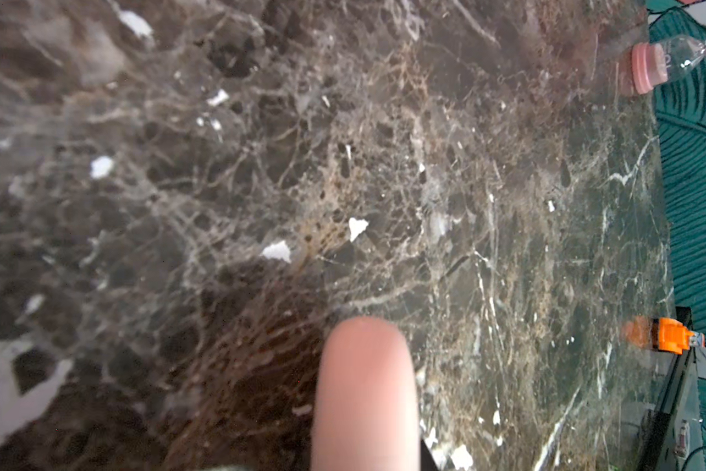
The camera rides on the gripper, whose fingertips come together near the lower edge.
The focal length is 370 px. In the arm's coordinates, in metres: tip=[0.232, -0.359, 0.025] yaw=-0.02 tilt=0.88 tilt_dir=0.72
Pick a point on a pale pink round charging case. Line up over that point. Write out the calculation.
Pale pink round charging case: pixel (362, 441)
Going straight down, the gripper lands at: (323, 442)
Offset right in the image ≈ -0.020 m, ignoring height (the point only appears right of the landing spot because of the viewpoint)
Offset up in the image ≈ 0.016 m
Image right, in the arm's axes = (cos(yaw), sin(yaw)) = (cos(-0.02), sin(-0.02)) = (1.000, -0.020)
Image up, in the arm's axes = (-sin(yaw), cos(yaw)) = (0.020, 1.000)
Move = offset right * image right + offset up * image up = -0.020 * (1.000, -0.020) + 0.016 * (0.020, 1.000) = (-0.020, 0.016) m
Goal = tip + move = (0.232, -0.359) + (-0.020, 0.016) = (0.212, -0.343) m
Length of the move = sqrt((-0.020)^2 + 0.016^2) = 0.026 m
Already lined up (within 0.02 m)? 0.026 >= 0.02, so no
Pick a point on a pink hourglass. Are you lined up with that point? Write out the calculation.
Pink hourglass: pixel (682, 56)
Going straight down, the gripper lands at: (323, 442)
Offset right in the image ≈ 0.362 m
Offset up in the image ≈ 0.223 m
Image right, in the arm's axes = (cos(yaw), sin(yaw)) = (cos(-0.02), sin(-0.02)) = (1.000, -0.020)
Image up, in the arm's axes = (-sin(yaw), cos(yaw)) = (0.020, 1.000)
Move = offset right * image right + offset up * image up = 0.362 * (1.000, -0.020) + 0.223 * (0.020, 1.000) = (0.366, 0.216) m
Goal = tip + move = (0.232, -0.359) + (0.366, 0.216) = (0.598, -0.143) m
Length of the move = sqrt(0.366^2 + 0.216^2) = 0.425 m
Lined up (within 0.02 m)? 0.425 >= 0.02, so no
